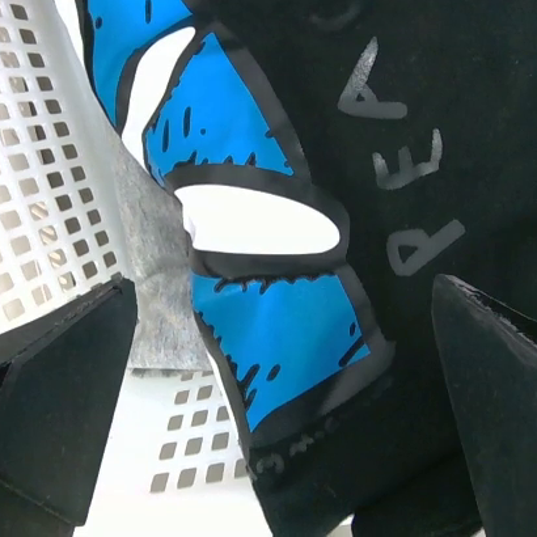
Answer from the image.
The gap from the gripper tips to the large black cloth t-shirt at column 535, row 105 is around 12.4 centimeters.
